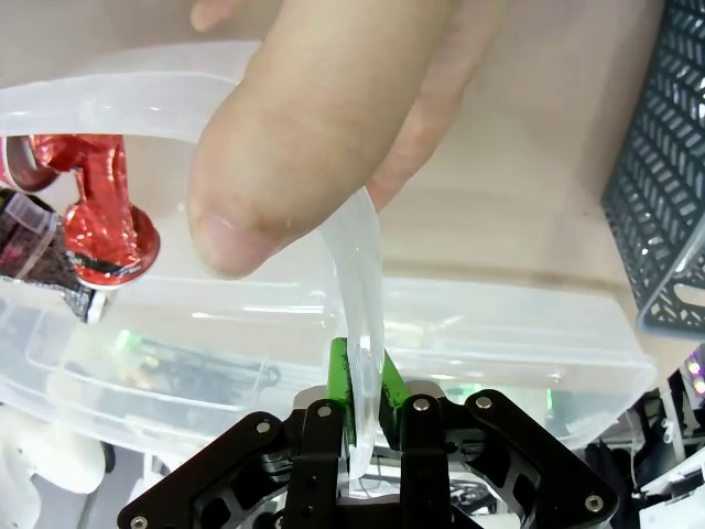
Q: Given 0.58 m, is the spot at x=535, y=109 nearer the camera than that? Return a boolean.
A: True
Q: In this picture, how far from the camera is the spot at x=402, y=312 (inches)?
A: 14.1 in.
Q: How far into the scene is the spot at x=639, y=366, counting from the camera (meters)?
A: 0.287 m.
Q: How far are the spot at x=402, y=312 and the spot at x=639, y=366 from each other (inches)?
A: 9.0 in.
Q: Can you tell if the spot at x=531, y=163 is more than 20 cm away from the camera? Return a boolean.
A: True
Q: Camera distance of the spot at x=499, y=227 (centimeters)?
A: 33.1 cm.
